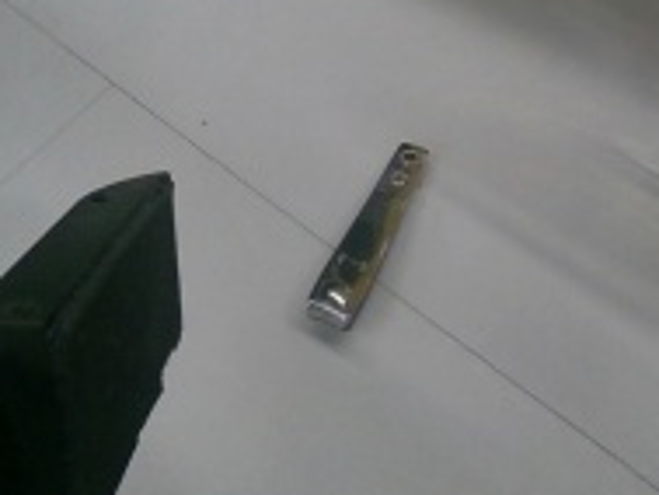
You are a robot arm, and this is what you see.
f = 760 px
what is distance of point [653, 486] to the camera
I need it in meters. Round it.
0.17m
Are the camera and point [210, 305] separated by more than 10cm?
Yes
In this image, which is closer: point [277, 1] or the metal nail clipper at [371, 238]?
The metal nail clipper at [371, 238]
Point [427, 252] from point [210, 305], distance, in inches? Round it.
2in
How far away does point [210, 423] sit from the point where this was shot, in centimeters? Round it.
19cm
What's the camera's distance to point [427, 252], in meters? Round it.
0.20m
